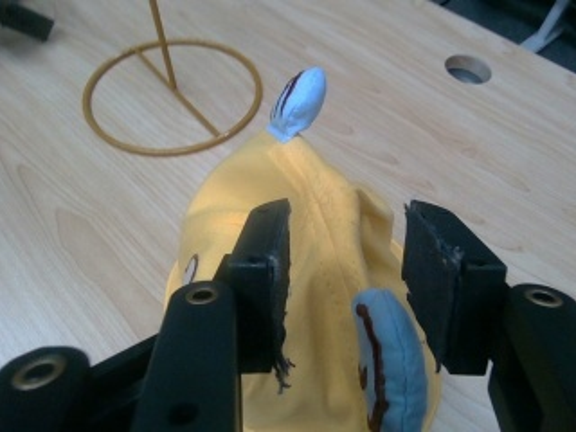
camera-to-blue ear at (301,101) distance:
16.5 cm.
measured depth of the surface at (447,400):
23.0 cm.
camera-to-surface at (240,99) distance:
36.9 cm.
